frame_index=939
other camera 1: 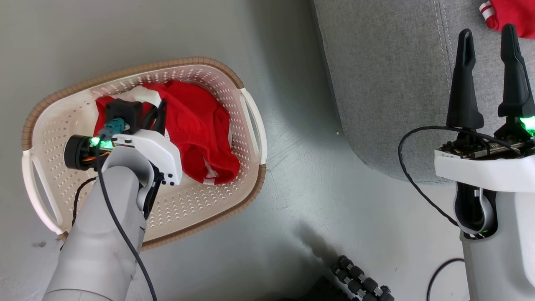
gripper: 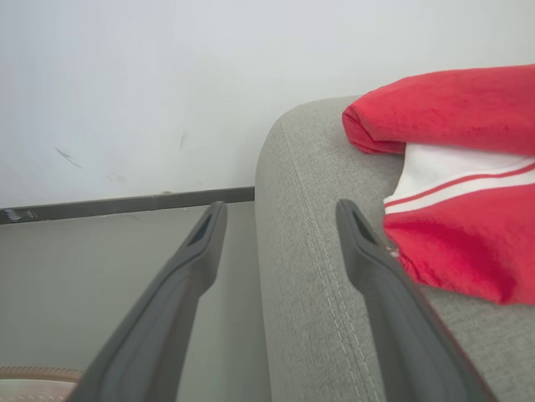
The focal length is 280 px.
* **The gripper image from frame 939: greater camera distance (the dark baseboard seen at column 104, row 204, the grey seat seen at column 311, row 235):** the dark baseboard
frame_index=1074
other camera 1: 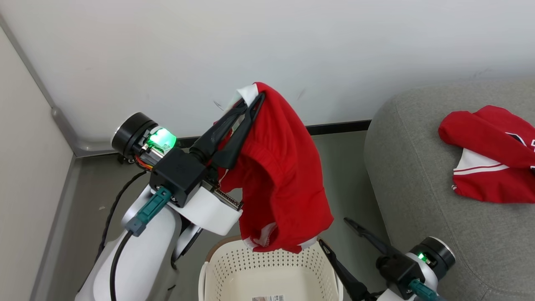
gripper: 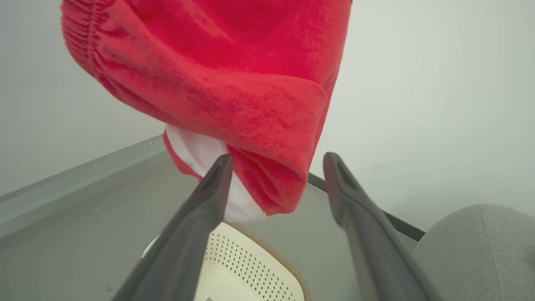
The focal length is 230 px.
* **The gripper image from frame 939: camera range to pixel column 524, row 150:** 15 cm
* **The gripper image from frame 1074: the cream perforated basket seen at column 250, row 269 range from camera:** 53 cm
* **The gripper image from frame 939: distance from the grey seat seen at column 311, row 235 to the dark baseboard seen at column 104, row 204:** 71 cm
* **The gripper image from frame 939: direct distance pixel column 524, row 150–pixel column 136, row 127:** 67 cm
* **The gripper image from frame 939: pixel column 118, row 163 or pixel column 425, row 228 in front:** pixel column 425, row 228
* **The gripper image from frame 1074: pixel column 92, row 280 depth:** 51 cm
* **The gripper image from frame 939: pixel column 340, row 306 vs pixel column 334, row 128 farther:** pixel column 334, row 128
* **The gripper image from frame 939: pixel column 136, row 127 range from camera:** 64 cm
